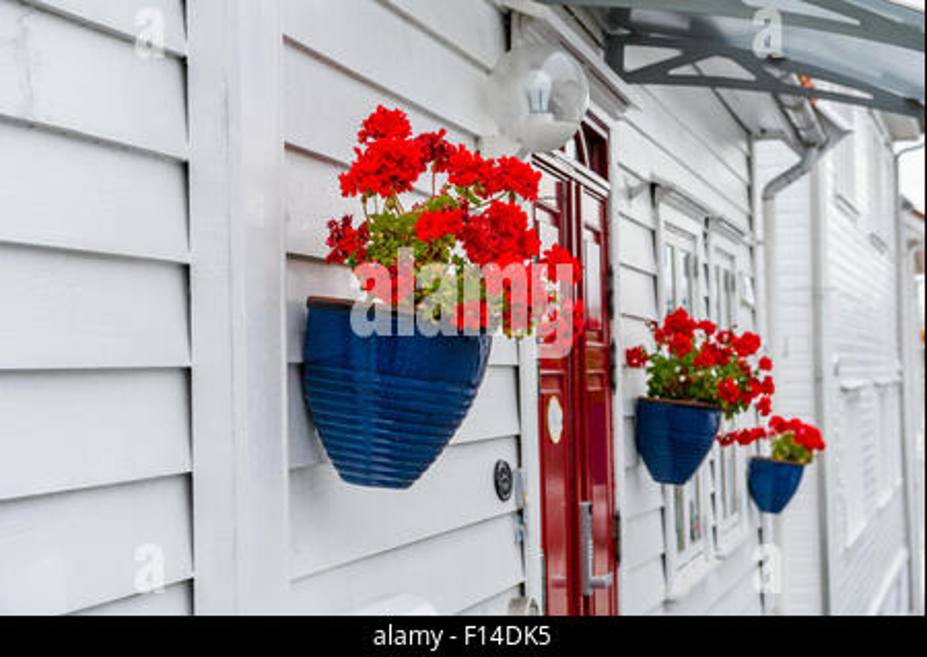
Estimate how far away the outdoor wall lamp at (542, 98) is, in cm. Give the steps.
Opposite edges: (535, 42), (535, 154)
Real size: about 26.2 cm
Size in pixels = 154 - 42 = 112 px
Focal length: about 1190 px
Distance = focal length * real size / size in pixels = 1190 * 26.2 / 112 = 278.4 cm
